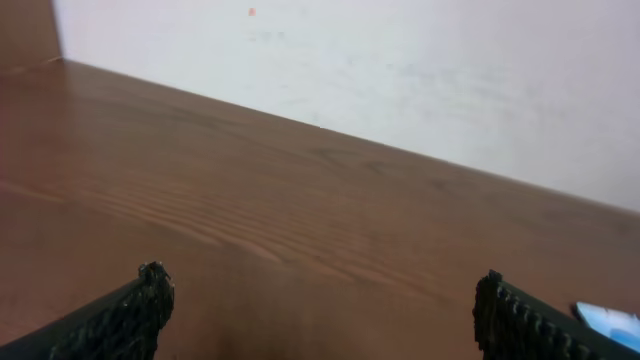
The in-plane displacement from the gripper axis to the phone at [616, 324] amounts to 31.2cm right and 21.5cm down.
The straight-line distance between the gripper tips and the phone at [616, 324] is 41.5cm.
